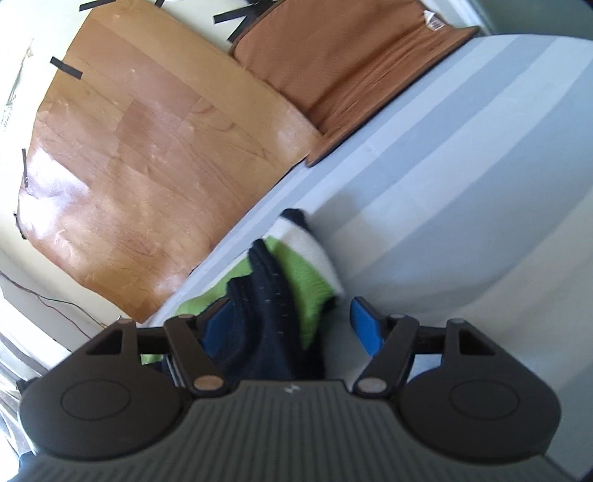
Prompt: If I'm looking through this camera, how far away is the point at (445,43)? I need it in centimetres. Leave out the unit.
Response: 25.5

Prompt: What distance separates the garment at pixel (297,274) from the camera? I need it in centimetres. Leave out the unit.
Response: 15.0

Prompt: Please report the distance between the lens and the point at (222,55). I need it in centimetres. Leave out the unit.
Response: 33.3

